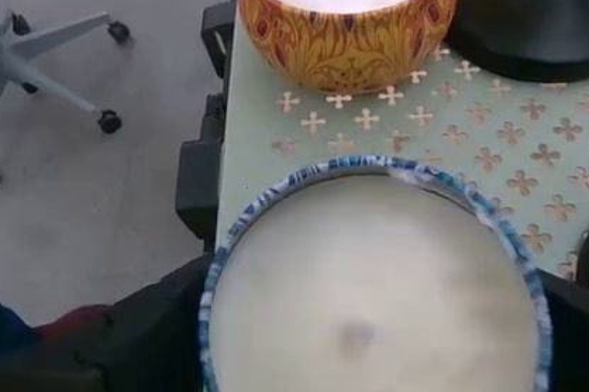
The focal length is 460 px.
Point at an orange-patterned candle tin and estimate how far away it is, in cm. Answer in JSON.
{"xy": [345, 4], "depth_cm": 11.4}
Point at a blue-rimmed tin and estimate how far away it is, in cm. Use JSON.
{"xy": [375, 309], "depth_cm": 8.0}
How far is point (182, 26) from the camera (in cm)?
154.1
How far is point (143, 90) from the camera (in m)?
1.431
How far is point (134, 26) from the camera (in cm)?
156.0
